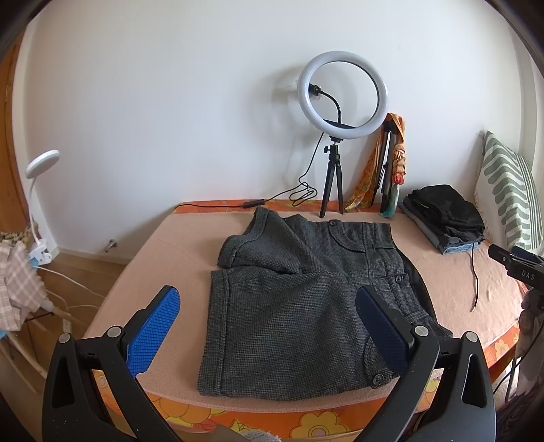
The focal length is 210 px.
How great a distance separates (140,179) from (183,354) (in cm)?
64.4

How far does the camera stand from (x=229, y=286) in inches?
13.90

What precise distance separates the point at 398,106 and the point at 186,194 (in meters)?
0.781

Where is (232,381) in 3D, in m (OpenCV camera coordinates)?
(-0.046, 0.195, 0.206)

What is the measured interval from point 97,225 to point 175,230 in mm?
631

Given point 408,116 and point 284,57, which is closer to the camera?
point 284,57

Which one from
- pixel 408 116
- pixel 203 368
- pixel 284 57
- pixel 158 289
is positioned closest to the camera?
pixel 203 368

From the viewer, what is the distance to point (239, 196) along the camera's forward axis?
2.251 ft

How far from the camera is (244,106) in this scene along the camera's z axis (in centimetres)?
53.3

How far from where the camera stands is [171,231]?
21.03 inches

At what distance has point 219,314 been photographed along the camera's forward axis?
0.305m

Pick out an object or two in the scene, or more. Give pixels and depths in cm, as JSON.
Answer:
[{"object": "peach blanket", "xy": [177, 252], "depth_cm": 45.5}]

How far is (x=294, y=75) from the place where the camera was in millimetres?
480

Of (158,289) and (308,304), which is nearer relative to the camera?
(308,304)

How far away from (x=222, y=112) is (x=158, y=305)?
1.964ft

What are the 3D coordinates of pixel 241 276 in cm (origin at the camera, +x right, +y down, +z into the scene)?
(-5.0, 9.1, 36.6)

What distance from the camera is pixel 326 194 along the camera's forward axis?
559 millimetres

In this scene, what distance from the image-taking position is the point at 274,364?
230 mm
